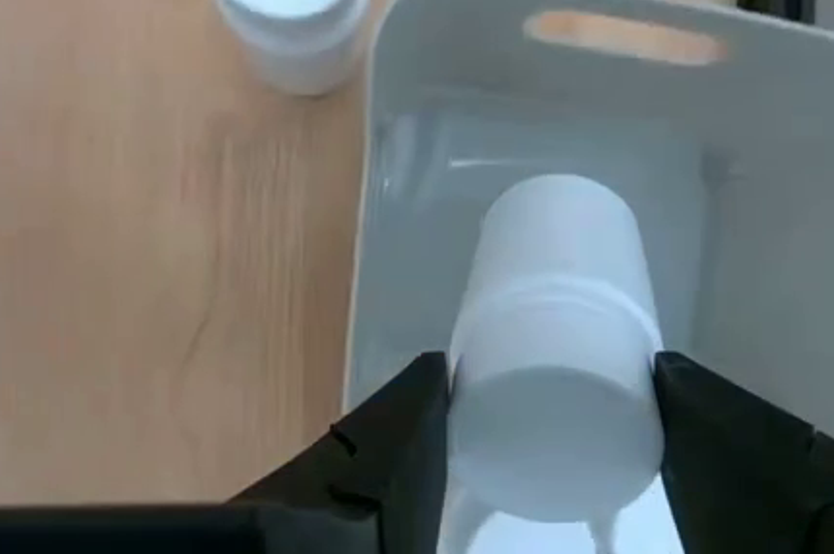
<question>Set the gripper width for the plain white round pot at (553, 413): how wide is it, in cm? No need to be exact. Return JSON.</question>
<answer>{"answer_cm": 3}</answer>
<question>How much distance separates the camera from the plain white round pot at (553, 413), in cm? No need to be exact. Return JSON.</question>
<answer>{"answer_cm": 10}</answer>
